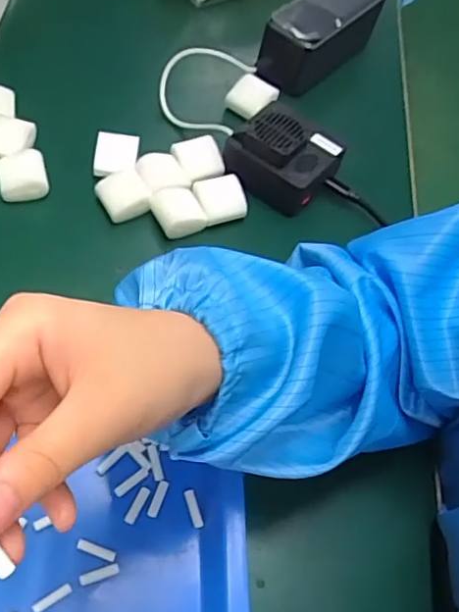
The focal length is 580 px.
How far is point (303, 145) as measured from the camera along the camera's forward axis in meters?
0.48

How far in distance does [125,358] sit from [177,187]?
0.946 feet

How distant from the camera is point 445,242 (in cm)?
31.1

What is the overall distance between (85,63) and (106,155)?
226 millimetres

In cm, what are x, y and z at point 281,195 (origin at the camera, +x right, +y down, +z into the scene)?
(3.7, -8.4, 48.0)

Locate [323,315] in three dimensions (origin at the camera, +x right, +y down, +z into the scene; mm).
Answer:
(37, 6, 251)

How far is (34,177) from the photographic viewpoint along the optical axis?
44.3cm

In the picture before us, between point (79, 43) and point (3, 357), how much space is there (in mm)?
555

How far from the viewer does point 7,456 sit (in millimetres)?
161

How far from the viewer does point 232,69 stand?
1.810 feet

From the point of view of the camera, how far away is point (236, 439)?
0.24m

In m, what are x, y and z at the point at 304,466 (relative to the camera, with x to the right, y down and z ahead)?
(0.036, 0.082, 0.291)

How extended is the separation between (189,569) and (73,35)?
0.56m

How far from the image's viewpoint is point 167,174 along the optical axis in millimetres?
477

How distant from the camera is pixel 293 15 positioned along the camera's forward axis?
56.7 centimetres

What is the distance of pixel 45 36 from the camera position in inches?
25.19

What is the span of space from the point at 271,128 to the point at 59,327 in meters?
0.34
